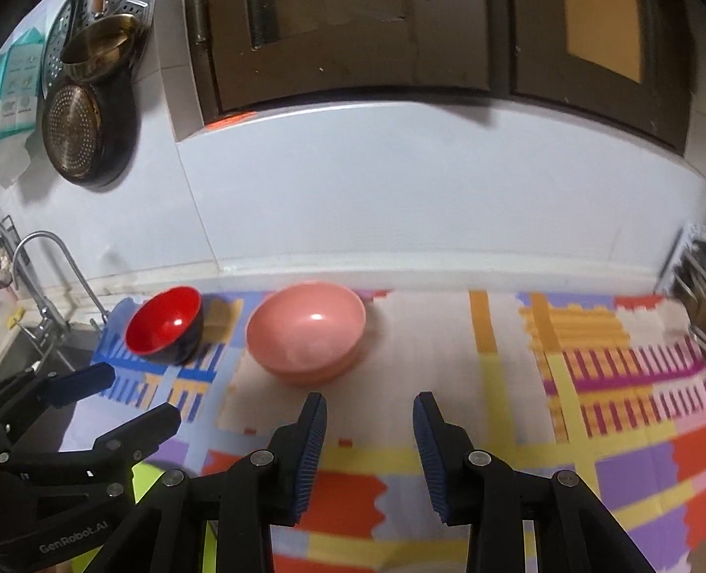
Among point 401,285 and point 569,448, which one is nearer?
point 569,448

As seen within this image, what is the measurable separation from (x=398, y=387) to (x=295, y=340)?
0.13 meters

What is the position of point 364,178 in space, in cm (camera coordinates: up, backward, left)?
(12.1, -33.0, -1.2)

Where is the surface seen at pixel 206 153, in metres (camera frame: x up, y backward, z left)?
(0.166, -0.320, 0.179)

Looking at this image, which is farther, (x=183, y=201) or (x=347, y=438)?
(x=183, y=201)

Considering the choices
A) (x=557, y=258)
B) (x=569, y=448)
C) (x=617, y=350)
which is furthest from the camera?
(x=557, y=258)

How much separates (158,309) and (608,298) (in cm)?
65.9

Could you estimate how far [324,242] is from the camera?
39.0 cm

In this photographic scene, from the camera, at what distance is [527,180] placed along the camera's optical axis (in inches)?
11.76

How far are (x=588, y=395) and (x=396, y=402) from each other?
219 mm

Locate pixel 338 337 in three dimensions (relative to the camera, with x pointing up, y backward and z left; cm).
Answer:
(-5.6, -33.7, 1.6)

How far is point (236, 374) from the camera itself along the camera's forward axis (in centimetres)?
33.1

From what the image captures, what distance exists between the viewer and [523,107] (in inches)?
10.36

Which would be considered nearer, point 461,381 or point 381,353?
point 461,381

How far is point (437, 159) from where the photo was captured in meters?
0.30

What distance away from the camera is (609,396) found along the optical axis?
0.24 m

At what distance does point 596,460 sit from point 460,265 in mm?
283

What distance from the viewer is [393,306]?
1.238 ft

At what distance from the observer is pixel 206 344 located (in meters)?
0.37

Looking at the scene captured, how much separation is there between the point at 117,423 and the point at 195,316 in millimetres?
190

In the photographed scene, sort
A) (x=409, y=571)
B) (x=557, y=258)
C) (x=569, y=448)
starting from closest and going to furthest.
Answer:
1. (x=409, y=571)
2. (x=569, y=448)
3. (x=557, y=258)

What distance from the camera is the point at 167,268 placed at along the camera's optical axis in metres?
0.44

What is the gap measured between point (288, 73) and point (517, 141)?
0.26 meters
